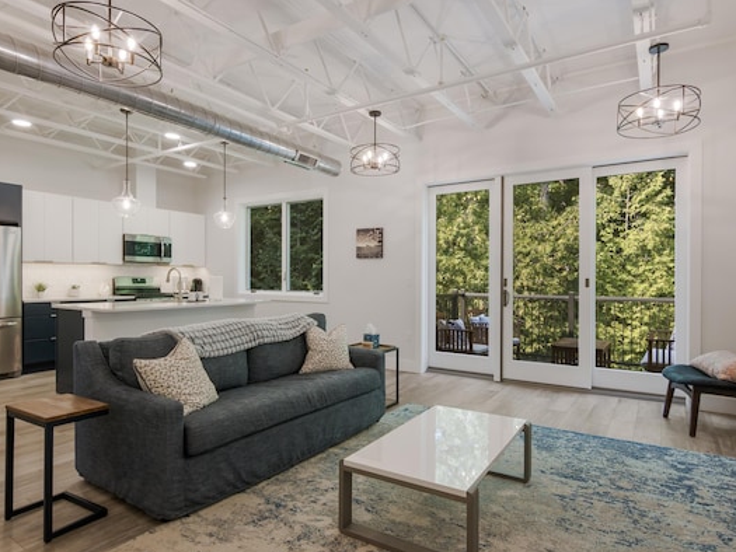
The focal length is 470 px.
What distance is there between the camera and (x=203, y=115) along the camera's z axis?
4.83 m

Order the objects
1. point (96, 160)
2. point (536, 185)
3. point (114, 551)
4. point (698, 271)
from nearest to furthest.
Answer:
point (114, 551)
point (698, 271)
point (536, 185)
point (96, 160)

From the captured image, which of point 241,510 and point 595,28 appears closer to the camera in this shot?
point 241,510

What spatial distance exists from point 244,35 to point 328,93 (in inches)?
45.5

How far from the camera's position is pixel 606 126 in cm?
487

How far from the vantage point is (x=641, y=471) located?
9.78 ft

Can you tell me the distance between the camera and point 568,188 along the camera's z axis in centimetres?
517

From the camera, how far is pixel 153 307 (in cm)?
486

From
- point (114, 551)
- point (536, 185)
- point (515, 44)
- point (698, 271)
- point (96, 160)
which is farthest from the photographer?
point (96, 160)

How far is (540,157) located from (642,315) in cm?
199

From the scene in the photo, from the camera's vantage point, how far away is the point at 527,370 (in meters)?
5.42

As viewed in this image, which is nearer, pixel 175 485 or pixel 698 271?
pixel 175 485

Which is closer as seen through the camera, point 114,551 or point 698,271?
point 114,551

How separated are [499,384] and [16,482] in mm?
4391

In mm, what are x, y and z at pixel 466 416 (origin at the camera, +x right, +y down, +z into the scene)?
(607, 869, 2928)

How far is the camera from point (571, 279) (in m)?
5.16

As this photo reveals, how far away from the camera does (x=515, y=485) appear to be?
2749 millimetres

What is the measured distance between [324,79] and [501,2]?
7.02 ft

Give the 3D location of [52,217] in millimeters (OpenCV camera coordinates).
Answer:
(-4255, -786, 6404)

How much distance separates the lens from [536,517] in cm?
240

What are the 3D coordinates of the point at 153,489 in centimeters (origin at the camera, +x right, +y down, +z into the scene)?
(-107, 106, 236)

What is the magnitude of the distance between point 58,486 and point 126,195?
3365 mm

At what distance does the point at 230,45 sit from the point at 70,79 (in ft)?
4.35
